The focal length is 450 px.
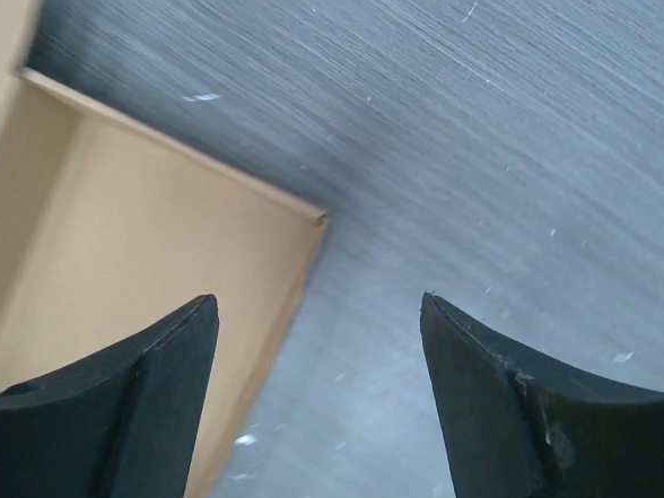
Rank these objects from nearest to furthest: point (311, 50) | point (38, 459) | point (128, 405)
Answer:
point (38, 459) → point (128, 405) → point (311, 50)

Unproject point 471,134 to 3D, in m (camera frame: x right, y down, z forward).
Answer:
(0.094, -0.077, 0.300)

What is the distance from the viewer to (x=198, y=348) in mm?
127

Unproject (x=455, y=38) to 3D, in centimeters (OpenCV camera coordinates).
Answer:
(8.2, -14.0, 29.5)

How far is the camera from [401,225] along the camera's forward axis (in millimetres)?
304

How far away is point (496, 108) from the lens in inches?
11.76

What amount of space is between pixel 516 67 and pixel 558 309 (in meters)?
0.168

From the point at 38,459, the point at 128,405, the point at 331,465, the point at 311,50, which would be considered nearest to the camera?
the point at 38,459

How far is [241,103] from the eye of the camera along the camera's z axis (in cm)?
29.7

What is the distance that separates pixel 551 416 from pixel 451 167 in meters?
0.254

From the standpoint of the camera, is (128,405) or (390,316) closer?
(128,405)

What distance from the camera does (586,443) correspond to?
0.187 ft

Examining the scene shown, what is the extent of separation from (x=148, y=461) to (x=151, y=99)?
265mm

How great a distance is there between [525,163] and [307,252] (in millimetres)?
160

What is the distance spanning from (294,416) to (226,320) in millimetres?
84

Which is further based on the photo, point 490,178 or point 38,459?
point 490,178

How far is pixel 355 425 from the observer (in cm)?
31.6

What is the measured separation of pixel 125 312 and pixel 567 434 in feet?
0.998

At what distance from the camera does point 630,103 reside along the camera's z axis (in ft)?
0.981

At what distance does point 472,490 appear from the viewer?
0.329 feet

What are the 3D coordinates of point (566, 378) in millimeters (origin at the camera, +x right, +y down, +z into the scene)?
(41, 23, 78)

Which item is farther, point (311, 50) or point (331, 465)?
point (331, 465)

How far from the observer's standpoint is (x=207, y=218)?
303 mm
